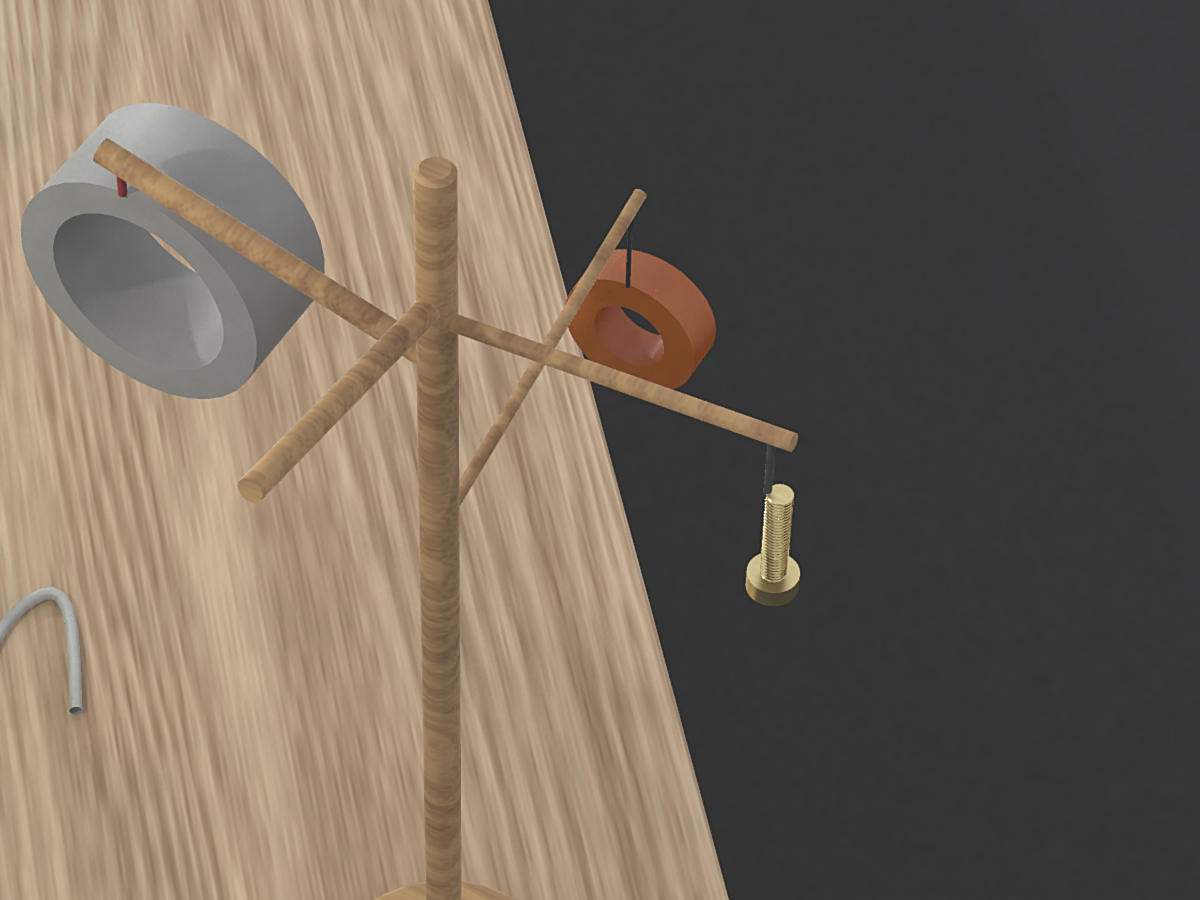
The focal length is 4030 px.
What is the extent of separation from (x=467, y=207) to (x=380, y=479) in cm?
18.8

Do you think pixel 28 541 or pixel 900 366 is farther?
pixel 900 366

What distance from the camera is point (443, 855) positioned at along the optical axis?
5.475 ft

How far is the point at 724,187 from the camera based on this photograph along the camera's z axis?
10.344 ft

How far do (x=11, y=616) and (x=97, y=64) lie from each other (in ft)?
1.236

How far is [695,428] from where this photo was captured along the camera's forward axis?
2.990m

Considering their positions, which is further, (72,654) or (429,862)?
(72,654)

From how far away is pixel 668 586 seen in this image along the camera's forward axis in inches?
113.83

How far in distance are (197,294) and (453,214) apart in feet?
0.684

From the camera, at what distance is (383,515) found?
1.937m

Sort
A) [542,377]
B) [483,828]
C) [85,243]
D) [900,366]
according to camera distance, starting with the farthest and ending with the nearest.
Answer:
[900,366] → [542,377] → [483,828] → [85,243]

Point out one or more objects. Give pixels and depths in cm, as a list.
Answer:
- bolt [774,560]: 142.3 cm

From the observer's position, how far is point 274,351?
6.576 feet

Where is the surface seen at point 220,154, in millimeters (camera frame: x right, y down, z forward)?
(-140, -109, 1489)

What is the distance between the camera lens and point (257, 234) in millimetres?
1452

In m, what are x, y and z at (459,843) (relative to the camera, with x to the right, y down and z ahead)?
(-0.058, 0.163, 1.670)

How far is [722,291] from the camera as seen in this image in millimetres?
3081

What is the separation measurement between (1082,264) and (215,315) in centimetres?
164.2
